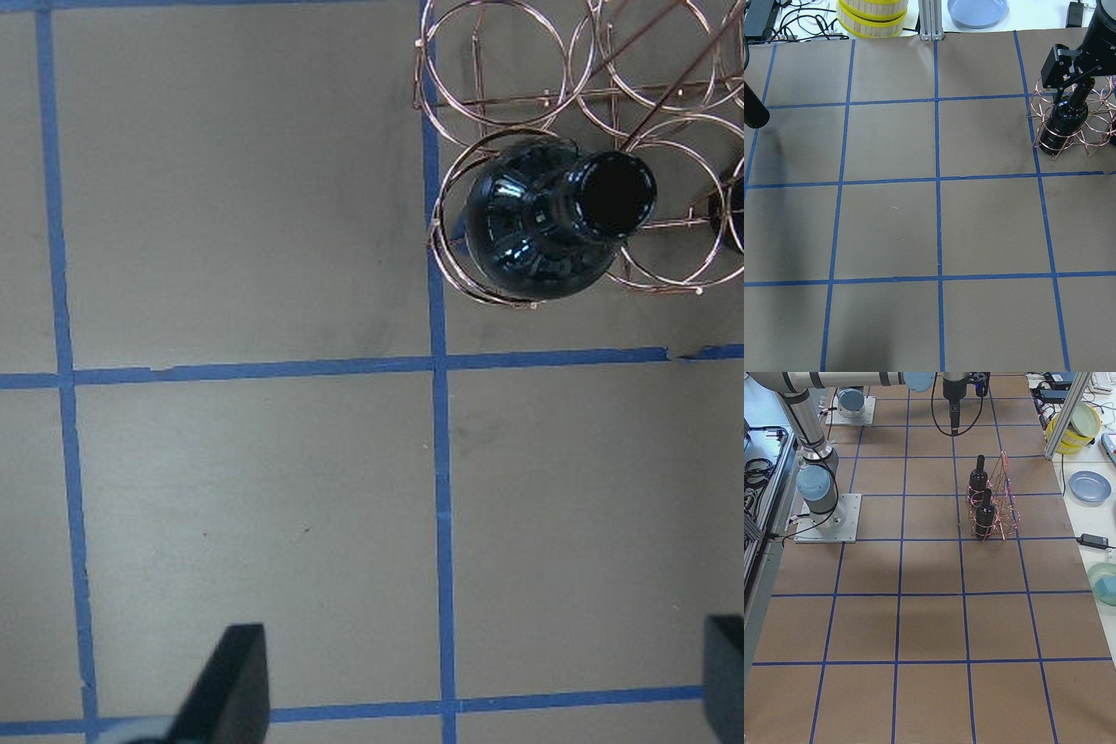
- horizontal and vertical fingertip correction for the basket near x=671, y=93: 5.8 inches to the right, 8.3 inches up
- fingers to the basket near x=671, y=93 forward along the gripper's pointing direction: 12.8 inches
